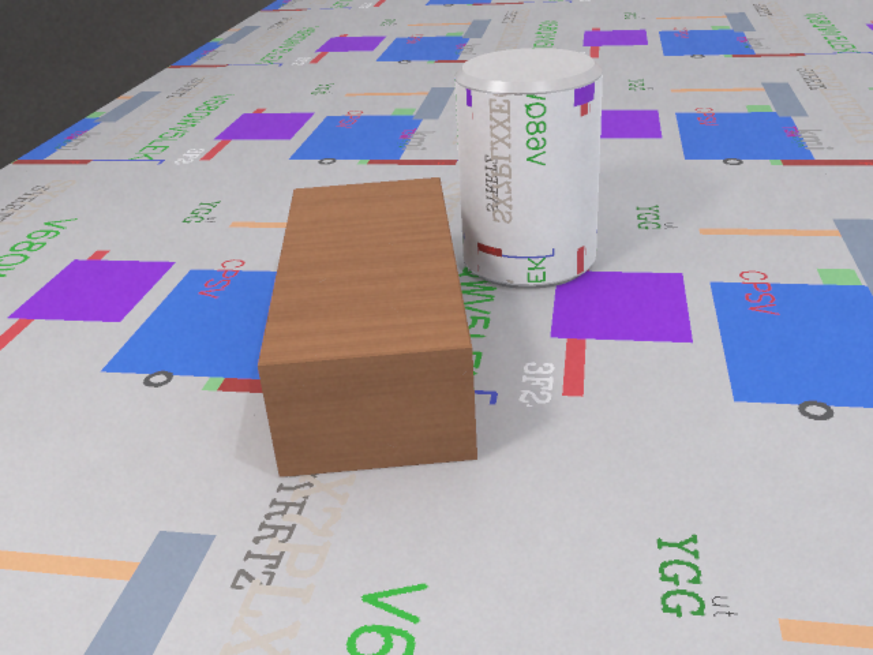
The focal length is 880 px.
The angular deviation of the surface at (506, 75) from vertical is 89 deg.
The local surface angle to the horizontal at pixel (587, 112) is 90 deg.
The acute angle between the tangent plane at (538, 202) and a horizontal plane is 90 deg.
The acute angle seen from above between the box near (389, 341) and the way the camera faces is 2 deg.
